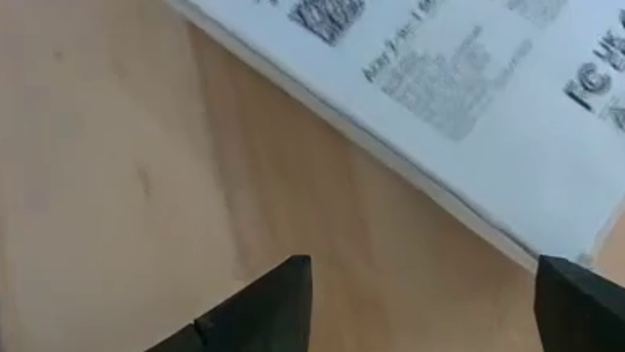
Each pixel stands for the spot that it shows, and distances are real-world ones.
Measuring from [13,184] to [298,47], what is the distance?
0.247ft

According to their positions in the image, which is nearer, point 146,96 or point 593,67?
point 593,67

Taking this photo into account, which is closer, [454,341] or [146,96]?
[454,341]

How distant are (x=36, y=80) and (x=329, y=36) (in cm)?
7.3

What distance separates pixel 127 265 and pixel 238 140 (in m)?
0.039

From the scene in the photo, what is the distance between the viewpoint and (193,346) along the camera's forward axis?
0.069 metres

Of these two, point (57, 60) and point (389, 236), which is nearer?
point (389, 236)

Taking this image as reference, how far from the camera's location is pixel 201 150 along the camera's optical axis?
12.8 cm

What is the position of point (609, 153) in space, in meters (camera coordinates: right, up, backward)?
(0.066, 0.005, -0.108)

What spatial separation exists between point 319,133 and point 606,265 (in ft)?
0.235

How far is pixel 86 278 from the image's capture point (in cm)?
12.8

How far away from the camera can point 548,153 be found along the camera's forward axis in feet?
0.363

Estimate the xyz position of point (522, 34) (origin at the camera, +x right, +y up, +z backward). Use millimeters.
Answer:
(49, 33, -117)

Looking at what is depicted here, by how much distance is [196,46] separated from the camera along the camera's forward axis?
0.435 feet

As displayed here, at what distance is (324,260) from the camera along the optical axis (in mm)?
120

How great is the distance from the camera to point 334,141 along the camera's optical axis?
0.124 m

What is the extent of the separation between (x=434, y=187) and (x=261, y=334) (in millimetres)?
59

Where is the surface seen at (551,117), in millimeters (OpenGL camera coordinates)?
(54, 13, -112)

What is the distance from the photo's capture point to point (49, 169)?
134 millimetres

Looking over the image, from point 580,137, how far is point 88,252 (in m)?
0.116

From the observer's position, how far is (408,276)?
0.380 feet
